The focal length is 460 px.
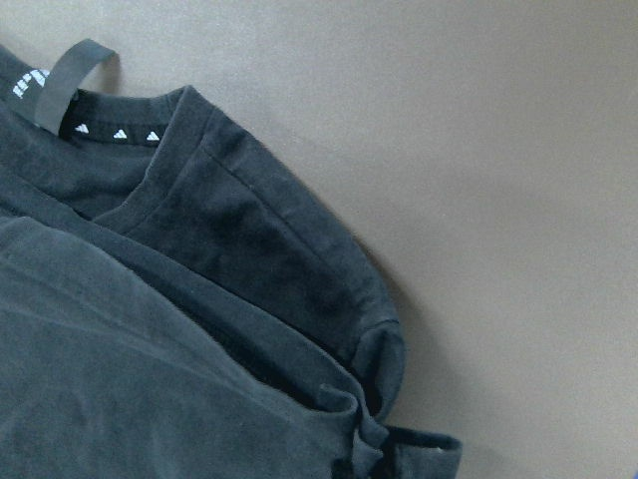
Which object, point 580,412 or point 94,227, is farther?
point 94,227

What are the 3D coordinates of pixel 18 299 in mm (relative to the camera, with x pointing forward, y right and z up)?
(218, -143, -29)

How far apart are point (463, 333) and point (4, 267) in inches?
8.54

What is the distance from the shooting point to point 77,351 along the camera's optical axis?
0.211 meters

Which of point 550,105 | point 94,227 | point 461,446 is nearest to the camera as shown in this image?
point 461,446

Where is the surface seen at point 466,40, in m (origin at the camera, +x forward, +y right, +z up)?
(0.203, 0.064, 0.087)

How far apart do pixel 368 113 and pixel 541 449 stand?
0.554 feet

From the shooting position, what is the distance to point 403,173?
210 mm

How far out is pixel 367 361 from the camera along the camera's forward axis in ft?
0.632

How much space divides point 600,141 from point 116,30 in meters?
0.236

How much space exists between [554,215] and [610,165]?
0.030 meters

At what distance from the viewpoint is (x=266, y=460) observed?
0.580 feet

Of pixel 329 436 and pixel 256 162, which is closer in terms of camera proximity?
pixel 329 436

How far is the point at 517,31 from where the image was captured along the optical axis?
199mm

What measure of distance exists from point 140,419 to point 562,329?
187 millimetres

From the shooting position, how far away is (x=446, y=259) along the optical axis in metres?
0.208

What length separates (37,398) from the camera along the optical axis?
210 millimetres

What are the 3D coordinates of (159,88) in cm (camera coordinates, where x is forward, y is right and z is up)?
(23.3, -8.1, 7.6)

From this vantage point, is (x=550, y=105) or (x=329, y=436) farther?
(x=550, y=105)

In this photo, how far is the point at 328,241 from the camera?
8.30 inches

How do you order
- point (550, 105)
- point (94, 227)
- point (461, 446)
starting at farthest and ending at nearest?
point (94, 227) → point (550, 105) → point (461, 446)

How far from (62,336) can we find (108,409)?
41mm

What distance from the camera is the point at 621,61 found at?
7.54 inches
